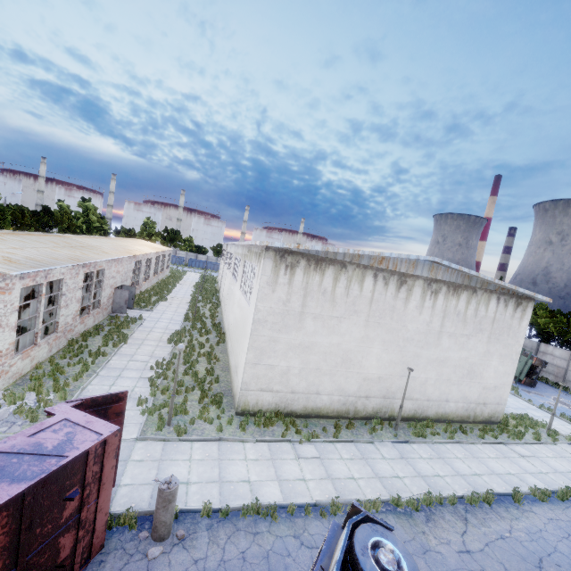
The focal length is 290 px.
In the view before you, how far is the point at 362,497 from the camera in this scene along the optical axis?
9.91 m

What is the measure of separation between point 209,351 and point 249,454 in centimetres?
1065

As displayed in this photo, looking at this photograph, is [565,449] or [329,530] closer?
[329,530]

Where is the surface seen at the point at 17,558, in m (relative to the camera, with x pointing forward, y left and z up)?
(4.83, 4.54, -4.61)

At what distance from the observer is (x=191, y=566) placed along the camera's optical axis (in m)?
6.83

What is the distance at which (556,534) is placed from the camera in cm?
988

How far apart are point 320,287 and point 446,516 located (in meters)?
9.43

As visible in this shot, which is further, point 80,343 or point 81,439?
point 80,343

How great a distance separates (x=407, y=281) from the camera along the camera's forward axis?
14.5 meters

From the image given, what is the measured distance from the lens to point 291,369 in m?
13.6

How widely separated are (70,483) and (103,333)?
15634 millimetres

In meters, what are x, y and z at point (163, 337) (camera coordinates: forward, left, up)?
(21.55, 9.19, -3.94)

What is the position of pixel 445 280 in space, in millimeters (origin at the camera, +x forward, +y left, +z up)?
(15266, -8563, 262)

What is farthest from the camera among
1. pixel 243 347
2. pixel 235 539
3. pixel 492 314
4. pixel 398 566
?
pixel 492 314

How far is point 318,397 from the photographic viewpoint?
46.6 feet

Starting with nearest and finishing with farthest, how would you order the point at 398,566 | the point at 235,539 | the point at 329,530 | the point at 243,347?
the point at 398,566 < the point at 329,530 < the point at 235,539 < the point at 243,347

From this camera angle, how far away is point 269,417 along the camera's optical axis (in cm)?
1295

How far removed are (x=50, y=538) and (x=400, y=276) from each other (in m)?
14.6

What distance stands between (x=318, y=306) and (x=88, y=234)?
5844cm

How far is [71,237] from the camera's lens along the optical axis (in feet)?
88.6

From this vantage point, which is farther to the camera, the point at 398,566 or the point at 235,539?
the point at 235,539

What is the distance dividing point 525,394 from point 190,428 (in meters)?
27.6

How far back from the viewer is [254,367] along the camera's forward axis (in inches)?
518
